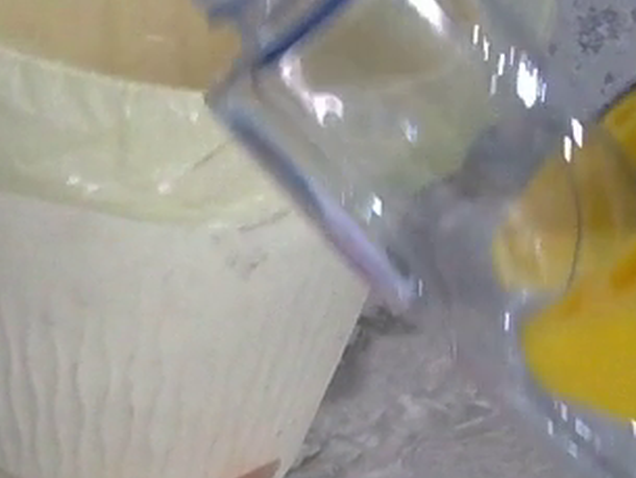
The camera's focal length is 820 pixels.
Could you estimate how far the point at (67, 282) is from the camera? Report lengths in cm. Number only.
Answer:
32.4
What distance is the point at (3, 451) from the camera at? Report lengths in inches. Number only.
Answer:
16.7
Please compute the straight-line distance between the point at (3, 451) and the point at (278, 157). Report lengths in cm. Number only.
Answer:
32.8
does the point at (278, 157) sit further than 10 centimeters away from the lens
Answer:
yes
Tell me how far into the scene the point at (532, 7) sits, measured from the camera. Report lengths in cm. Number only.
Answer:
34.4
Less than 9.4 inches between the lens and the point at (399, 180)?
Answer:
yes
